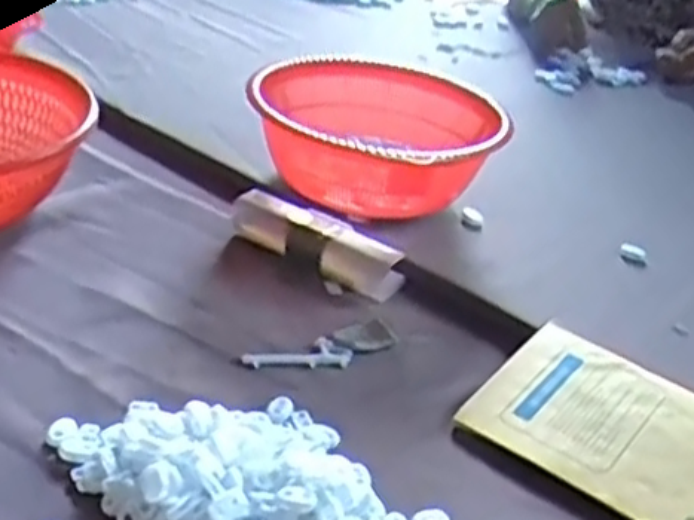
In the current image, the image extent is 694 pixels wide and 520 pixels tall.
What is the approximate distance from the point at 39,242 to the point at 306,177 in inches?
9.64

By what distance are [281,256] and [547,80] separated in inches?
27.55

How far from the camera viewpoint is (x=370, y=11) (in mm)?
1556

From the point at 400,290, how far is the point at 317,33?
709 millimetres

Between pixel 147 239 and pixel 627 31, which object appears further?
pixel 627 31

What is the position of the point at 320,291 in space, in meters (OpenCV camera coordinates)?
(-0.022, 0.026, 0.763)

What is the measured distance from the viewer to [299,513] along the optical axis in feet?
1.710

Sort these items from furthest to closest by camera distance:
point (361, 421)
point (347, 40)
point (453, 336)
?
point (347, 40) → point (453, 336) → point (361, 421)

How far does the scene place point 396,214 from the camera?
0.839 meters

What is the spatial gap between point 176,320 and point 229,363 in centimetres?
6.0

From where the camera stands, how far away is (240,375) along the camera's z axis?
2.156 ft

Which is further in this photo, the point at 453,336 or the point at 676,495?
the point at 453,336

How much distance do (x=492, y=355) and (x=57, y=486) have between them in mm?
331

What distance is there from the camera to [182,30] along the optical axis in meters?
1.272

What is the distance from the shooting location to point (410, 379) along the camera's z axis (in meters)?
0.656

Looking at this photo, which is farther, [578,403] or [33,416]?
[578,403]

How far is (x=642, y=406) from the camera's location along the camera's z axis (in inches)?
25.40

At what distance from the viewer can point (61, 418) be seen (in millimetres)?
574

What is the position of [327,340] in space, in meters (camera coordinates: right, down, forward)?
(-0.014, 0.060, 0.688)

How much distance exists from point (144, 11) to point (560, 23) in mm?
638

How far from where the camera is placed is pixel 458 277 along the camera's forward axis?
0.849 meters

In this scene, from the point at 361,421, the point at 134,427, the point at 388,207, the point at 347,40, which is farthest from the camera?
the point at 347,40

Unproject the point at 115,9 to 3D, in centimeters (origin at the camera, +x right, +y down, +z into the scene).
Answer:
(-32.8, -35.4, 130.2)
